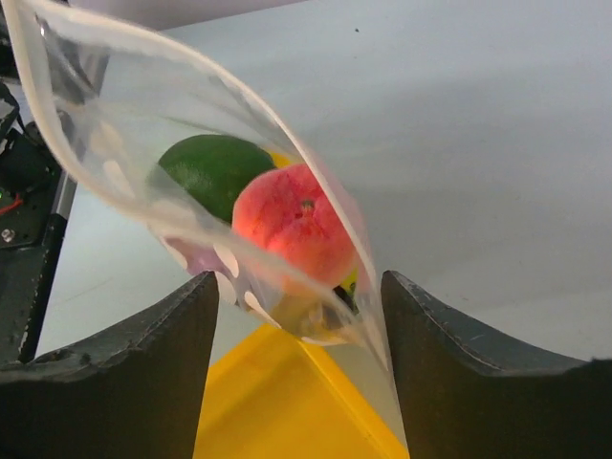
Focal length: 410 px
[request] Range to the surface at (501, 65)? A rough figure will do.
[reply] about 490 millimetres
[request] What is the Euclidean distance between the surface at (140, 410) and the surface at (24, 133)? A rough figure will do.
[reply] about 557 millimetres
[request] Seen from the camera, which is farther off, the surface at (24, 133) or the surface at (442, 224)?
[reply] the surface at (24, 133)
